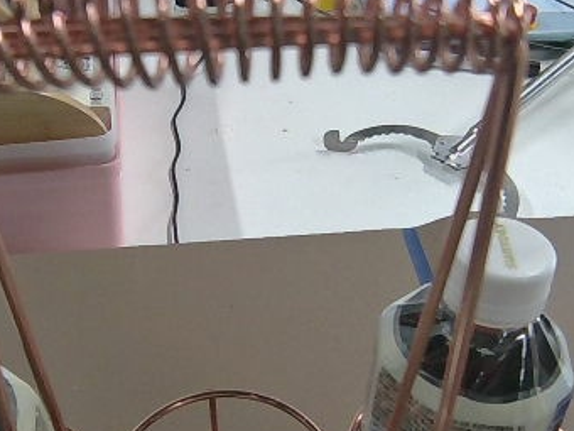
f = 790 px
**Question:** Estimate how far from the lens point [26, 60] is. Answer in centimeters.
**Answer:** Roughly 11.0 cm.

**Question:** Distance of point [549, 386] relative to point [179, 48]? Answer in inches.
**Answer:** Around 6.9 in.

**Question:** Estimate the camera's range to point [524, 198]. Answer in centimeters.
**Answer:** Approximately 75.5 cm.

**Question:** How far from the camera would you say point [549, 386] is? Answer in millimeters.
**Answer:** It's roughly 238 mm from the lens.

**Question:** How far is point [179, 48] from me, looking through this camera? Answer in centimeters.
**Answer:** About 11.2 cm from the camera.

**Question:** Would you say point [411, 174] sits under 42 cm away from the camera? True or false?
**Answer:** false

